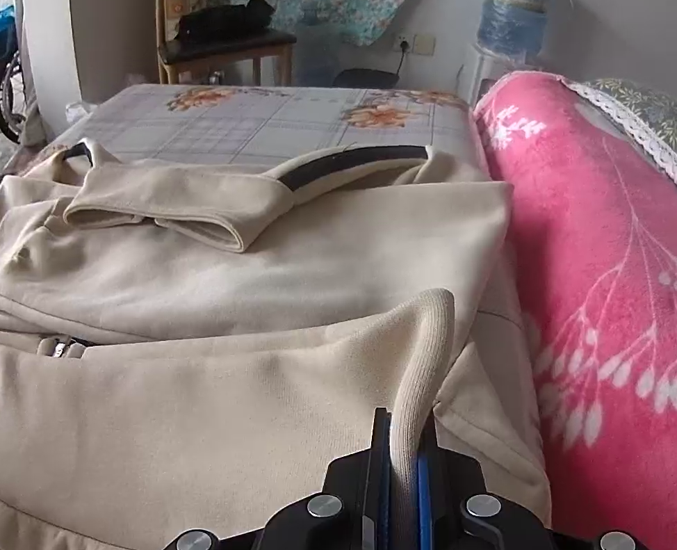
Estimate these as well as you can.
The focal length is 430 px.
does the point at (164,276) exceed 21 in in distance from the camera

Nope.

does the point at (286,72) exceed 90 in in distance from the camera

Nope.

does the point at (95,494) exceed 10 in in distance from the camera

Nope.

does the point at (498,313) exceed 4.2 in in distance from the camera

Yep.

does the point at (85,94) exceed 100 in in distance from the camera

Nope.

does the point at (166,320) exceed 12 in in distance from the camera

Nope.

